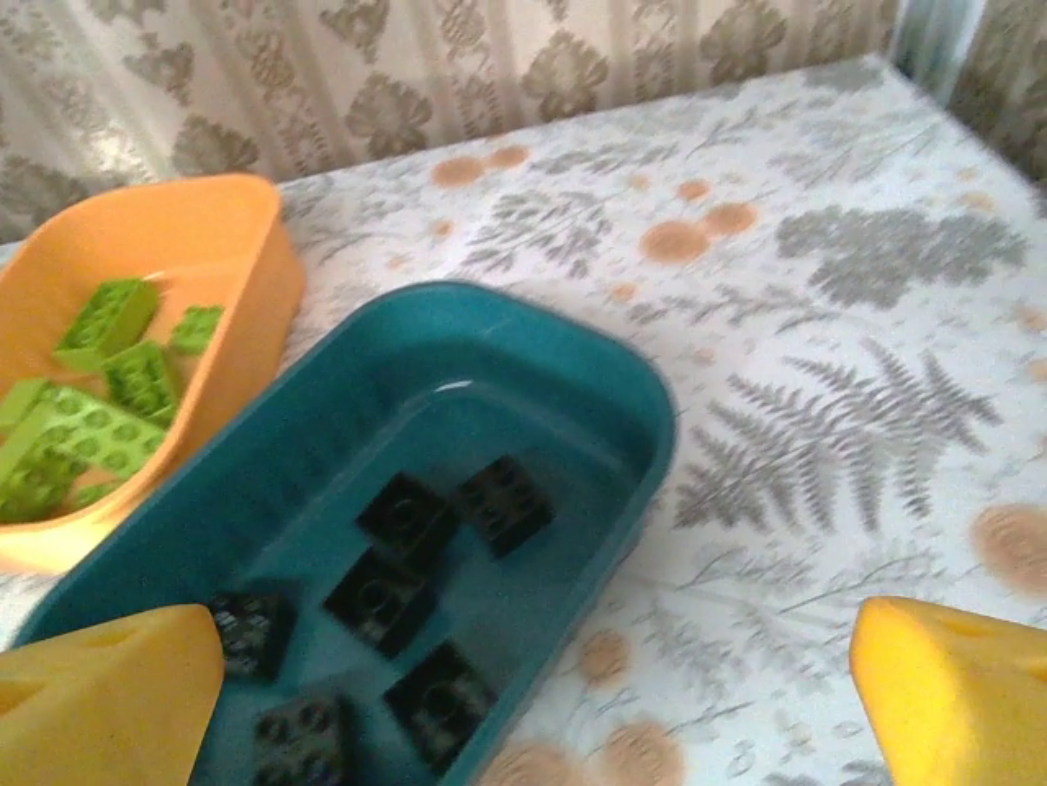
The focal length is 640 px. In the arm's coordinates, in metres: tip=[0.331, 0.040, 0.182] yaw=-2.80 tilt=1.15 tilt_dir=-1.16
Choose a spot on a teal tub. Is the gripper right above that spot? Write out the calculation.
Teal tub: pixel (638, 411)
Going straight down, the gripper lands: below the picture
Offset right in the picture ≈ 0.028 m
Offset up in the picture ≈ 0.135 m
Picture right, in the arm's axes = (cos(yaw), sin(yaw)) = (cos(-2.80), sin(-2.80)) = (-0.942, -0.335)
Picture up, in the arm's axes = (-sin(yaw), cos(yaw)) = (0.335, -0.942)
Move = offset right × picture right + offset up × picture up = 0.028 × (-0.942, -0.335) + 0.135 × (0.335, -0.942) = (0.019, -0.137) m
Target = tip + move = (0.331, 0.040) + (0.019, -0.137) = (0.350, -0.097) m
Length of the move = √(0.019² + (-0.137)²) = 0.138 m
Lined up (within 0.02 m)? 0.138 ≥ 0.02, so no
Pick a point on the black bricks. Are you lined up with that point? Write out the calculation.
Black bricks: pixel (408, 578)
Going straight down, the gripper lands: below the picture
Offset right in the picture ≈ -0.073 m
Offset up in the picture ≈ 0.079 m
Picture right, in the arm's axes = (cos(yaw), sin(yaw)) = (cos(-2.80), sin(-2.80)) = (-0.942, -0.335)
Picture up, in the arm's axes = (-sin(yaw), cos(yaw)) = (0.335, -0.942)
Move = offset right × picture right + offset up × picture up = -0.073 × (-0.942, -0.335) + 0.079 × (0.335, -0.942) = (0.095, -0.050) m
Target = tip + move = (0.331, 0.040) + (0.095, -0.050) = (0.426, -0.010) m
Length of the move = √(0.095² + (-0.050)²) = 0.107 m
Lined up (within 0.02 m)? 0.107 ≥ 0.02, so no
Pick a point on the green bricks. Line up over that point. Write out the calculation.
Green bricks: pixel (108, 436)
Going straight down, the gripper lands: below the picture
Offset right in the picture ≈ -0.233 m
Offset up in the picture ≈ 0.159 m
Picture right, in the arm's axes = (cos(yaw), sin(yaw)) = (cos(-2.80), sin(-2.80)) = (-0.942, -0.335)
Picture up, in the arm's axes = (-sin(yaw), cos(yaw)) = (0.335, -0.942)
Move = offset right × picture right + offset up × picture up = -0.233 × (-0.942, -0.335) + 0.159 × (0.335, -0.942) = (0.273, -0.072) m
Target = tip + move = (0.331, 0.040) + (0.273, -0.072) = (0.604, -0.032) m
Length of the move = √(0.273² + (-0.072)²) = 0.282 m
Lined up before moving (within 0.02 m)? 0.282 ≥ 0.02, so no
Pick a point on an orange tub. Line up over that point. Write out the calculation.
Orange tub: pixel (270, 264)
Going straight down, the gripper lands: below the picture
Offset right in the picture ≈ -0.162 m
Offset up in the picture ≈ 0.256 m
Picture right, in the arm's axes = (cos(yaw), sin(yaw)) = (cos(-2.80), sin(-2.80)) = (-0.942, -0.335)
Picture up, in the arm's axes = (-sin(yaw), cos(yaw)) = (0.335, -0.942)
Move = offset right × picture right + offset up × picture up = -0.162 × (-0.942, -0.335) + 0.256 × (0.335, -0.942) = (0.238, -0.187) m
Target = tip + move = (0.331, 0.040) + (0.238, -0.187) = (0.569, -0.147) m
Length of the move = √(0.238² + (-0.187)²) = 0.303 m
Lined up before moving (within 0.02 m)? 0.303 ≥ 0.02, so no
